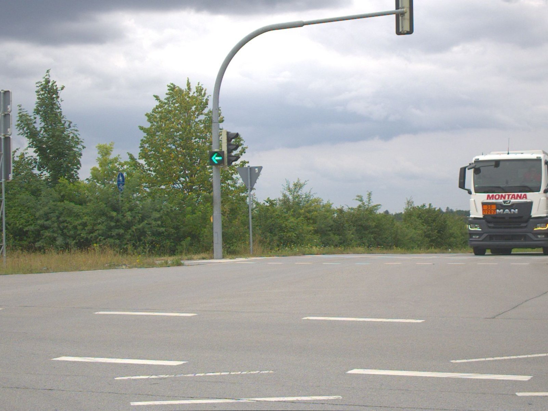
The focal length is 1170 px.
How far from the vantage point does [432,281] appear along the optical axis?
19931 millimetres

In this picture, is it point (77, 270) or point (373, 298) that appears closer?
point (373, 298)

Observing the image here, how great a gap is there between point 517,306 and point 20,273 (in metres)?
11.5

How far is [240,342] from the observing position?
11977mm

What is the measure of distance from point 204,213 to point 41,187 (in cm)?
501

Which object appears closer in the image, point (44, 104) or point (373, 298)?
point (373, 298)

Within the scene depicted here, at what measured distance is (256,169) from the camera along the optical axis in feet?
113

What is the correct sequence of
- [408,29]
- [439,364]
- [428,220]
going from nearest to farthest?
[439,364], [408,29], [428,220]

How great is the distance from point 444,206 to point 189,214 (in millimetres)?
32238

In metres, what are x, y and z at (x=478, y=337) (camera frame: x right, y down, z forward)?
(2.12, 1.35, 12.19)

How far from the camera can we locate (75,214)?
112ft

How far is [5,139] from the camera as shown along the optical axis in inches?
1018

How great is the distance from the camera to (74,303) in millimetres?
16543

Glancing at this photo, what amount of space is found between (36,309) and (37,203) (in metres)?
18.6

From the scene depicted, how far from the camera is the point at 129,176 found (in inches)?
1341

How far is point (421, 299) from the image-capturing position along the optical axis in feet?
53.9

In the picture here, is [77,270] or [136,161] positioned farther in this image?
[136,161]

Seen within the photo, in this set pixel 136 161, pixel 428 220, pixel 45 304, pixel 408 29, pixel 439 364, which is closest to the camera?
pixel 439 364

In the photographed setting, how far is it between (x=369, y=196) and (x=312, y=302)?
3640cm

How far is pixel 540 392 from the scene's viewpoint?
8768 millimetres

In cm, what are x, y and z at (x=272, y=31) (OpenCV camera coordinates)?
(-4, -445, 3015)

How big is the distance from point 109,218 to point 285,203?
867 centimetres

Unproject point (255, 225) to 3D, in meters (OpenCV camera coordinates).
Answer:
(-0.60, 0.65, 38.28)
